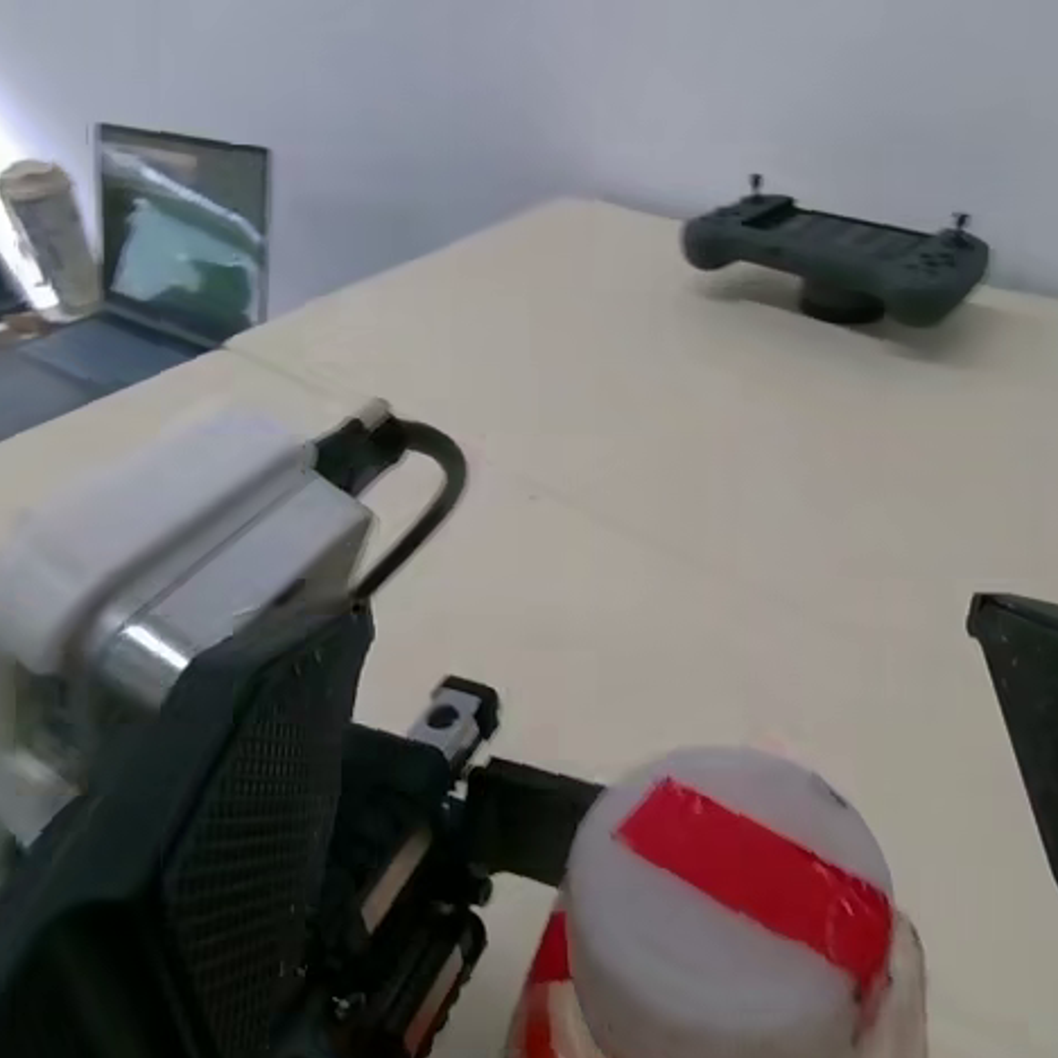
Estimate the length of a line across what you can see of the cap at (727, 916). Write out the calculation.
Real span ≈ 3.8 cm
Edge pixels: (568, 916), (891, 916)
Apparent span = 891 - 568 = 323 px
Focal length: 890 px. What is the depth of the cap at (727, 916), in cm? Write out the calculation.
Distance = focal length * real span / apparent span = 890 * 3.8 / 323 = 10.5 cm
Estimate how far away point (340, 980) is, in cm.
13.6
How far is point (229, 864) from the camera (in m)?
0.066
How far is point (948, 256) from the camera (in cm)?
54.2
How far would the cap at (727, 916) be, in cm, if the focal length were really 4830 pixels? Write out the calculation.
Distance = focal length * real span / apparent span = 4830 * 3.8 / 323 = 56.8 cm
